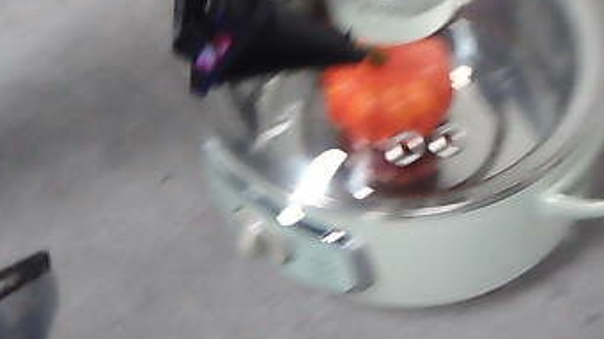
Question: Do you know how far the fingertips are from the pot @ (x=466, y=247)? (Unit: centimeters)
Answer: 28.8

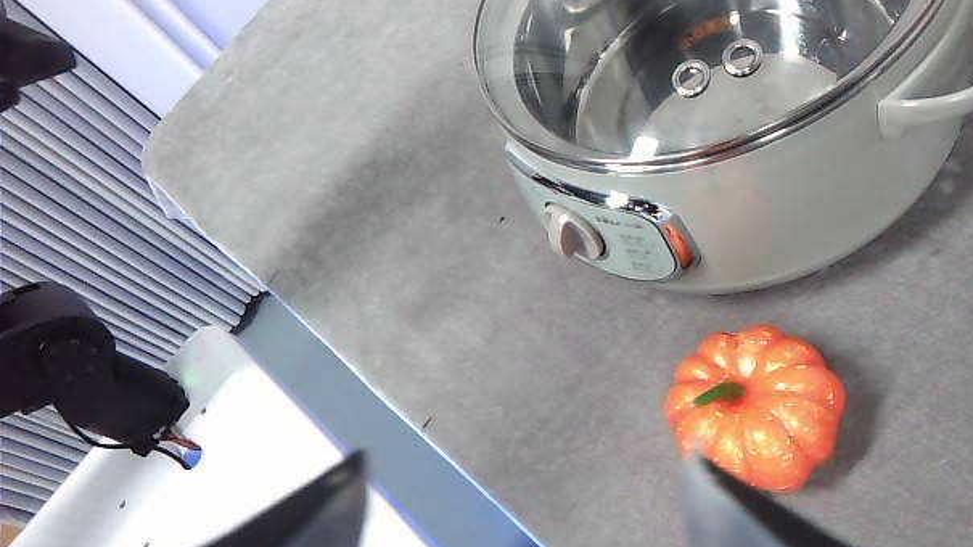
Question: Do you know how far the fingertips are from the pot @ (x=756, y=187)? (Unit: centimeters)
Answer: 22.7

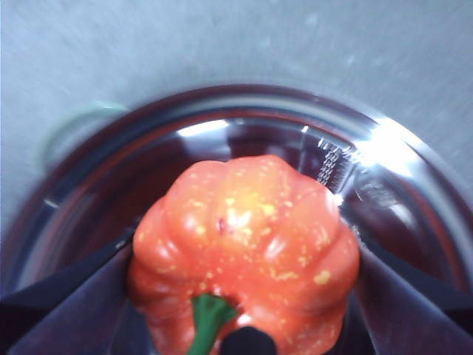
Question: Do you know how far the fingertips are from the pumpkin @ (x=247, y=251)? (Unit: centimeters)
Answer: 4.1

